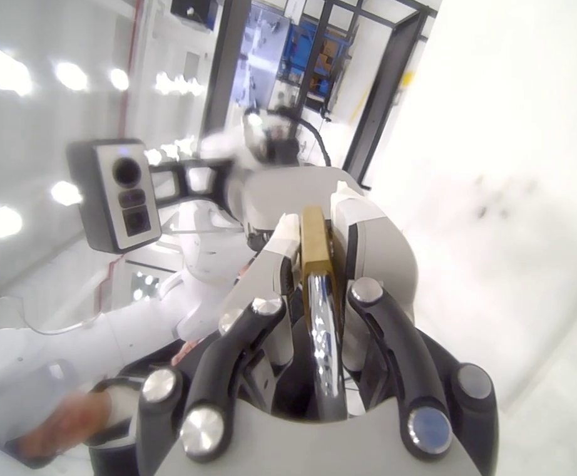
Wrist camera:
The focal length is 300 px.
From where the picture was taken, the surface at (497, 33) is about 26.4 cm away.
From where the picture was taken, the surface at (176, 191) is about 24.0 cm away.
From where the picture was taken, the surface at (35, 12) is about 372.8 cm away.
From where the picture was taken, the surface at (495, 65) is about 25.9 cm away.
From where the picture was taken, the surface at (337, 283) is about 11.6 cm away.
From where the picture was taken, the surface at (213, 213) is about 33.5 cm away.
The surface at (423, 69) has a depth from the camera of 42.8 cm.
